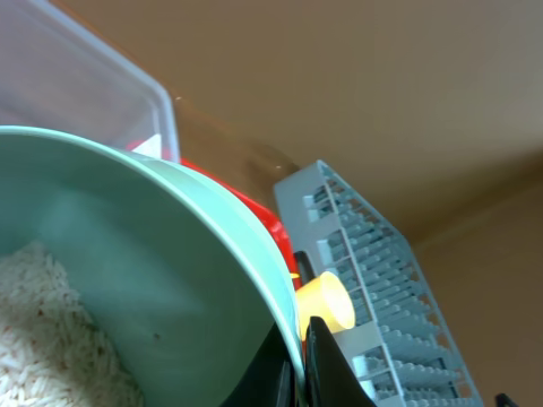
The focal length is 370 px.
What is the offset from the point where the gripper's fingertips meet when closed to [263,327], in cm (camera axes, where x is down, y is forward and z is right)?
(0.3, 1.6, -1.0)

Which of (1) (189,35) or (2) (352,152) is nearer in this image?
(1) (189,35)

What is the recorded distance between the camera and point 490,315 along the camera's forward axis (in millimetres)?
968

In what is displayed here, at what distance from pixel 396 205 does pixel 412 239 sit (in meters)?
0.205

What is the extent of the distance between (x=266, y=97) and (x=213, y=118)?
9.9cm

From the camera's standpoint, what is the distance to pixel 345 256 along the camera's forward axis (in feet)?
1.874

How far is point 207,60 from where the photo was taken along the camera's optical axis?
22.48 inches

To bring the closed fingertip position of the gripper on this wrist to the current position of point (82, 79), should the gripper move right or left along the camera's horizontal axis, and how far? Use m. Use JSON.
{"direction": "left", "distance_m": 0.171}

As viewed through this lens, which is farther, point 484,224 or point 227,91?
point 484,224

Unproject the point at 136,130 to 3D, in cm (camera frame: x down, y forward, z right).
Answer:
(-7.0, 36.1, -12.8)

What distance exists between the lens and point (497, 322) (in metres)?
0.952

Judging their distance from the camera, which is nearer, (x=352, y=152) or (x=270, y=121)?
(x=270, y=121)

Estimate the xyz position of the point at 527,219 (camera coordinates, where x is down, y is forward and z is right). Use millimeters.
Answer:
(47, 1000, 744)

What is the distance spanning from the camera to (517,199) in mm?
1036

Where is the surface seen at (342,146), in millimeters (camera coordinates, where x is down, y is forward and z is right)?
(-123, 780, 153)

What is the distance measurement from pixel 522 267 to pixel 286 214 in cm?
75.6

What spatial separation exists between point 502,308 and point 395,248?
0.348 metres

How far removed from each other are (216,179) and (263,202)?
11.2 centimetres

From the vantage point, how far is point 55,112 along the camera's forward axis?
1.150ft

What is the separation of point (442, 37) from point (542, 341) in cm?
79.5

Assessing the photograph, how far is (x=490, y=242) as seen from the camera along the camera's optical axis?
1040 mm

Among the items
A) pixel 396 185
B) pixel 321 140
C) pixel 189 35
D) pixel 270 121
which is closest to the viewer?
pixel 189 35

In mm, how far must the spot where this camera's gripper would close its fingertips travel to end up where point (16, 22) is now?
323

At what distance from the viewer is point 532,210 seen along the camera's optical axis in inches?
39.40

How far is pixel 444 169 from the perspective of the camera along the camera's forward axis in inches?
35.96

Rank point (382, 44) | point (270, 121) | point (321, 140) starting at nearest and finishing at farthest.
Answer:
point (382, 44)
point (270, 121)
point (321, 140)

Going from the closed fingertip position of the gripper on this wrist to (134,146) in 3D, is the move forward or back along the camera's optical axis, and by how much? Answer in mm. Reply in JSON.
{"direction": "forward", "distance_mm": 257}
